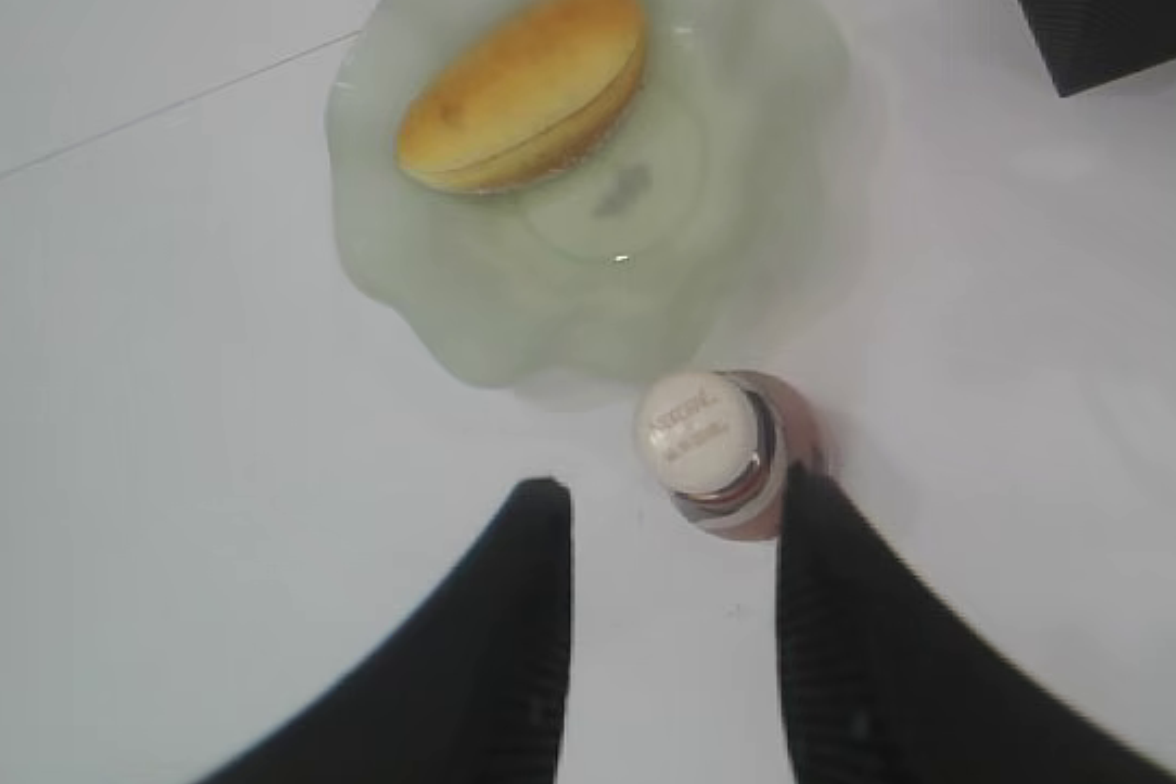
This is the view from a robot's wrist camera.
Can u tell how long the bread near (526, 83) is
It's about 116mm long.
teleop here, will the bread near (526, 83) fit between the pads at 30mm open? Write 1 for yes and 0 for no.
0
Which one is farther, camera-wise: the pale green plate near (439, 276) or the coffee bottle near (712, 446)?
I'd go with the pale green plate.
Where along the depth axis is the bread near (526, 83), counting from the camera?
About 428mm.
